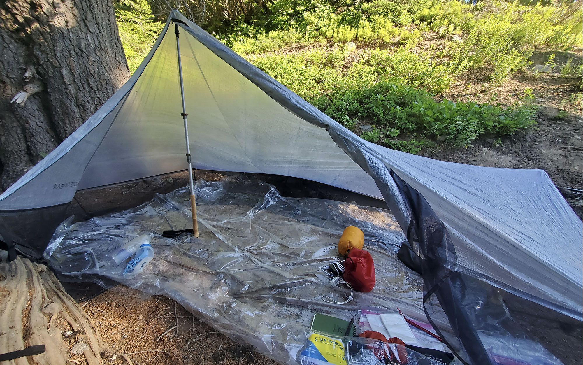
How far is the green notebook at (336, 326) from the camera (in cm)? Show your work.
Opposite edges: (312, 321), (356, 332)
True size parallel to the image plane ~ 27.5 cm
Apparent size = sqrt((356 - 312)**2 + (332 - 321)**2) = 45 px
Focal length ~ 280 px
Depth = focal length * true size / apparent size = 280 * 27.5 / 45 = 171.1 cm
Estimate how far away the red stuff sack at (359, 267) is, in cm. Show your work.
Opposite edges: (359, 249), (360, 291)
True size parallel to the image plane ~ 29.9 cm
Apparent size = sqrt((360 - 359)**2 + (291 - 249)**2) = 42 px
Depth = focal length * true size / apparent size = 280 * 29.9 / 42 = 199.3 cm
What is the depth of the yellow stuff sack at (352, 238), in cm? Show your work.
Opposite edges: (347, 227), (347, 255)
True size parallel to the image plane ~ 23.2 cm
Apparent size = 255 - 227 = 28 px
Depth = focal length * true size / apparent size = 280 * 23.2 / 28 = 232.0 cm
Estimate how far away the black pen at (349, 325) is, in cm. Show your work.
Opposite edges: (353, 318), (346, 336)
True size parallel to the image plane ~ 11.8 cm
Apparent size = sqrt((353 - 346)**2 + (336 - 318)**2) = 19 px
Depth = focal length * true size / apparent size = 280 * 11.8 / 19 = 173.9 cm
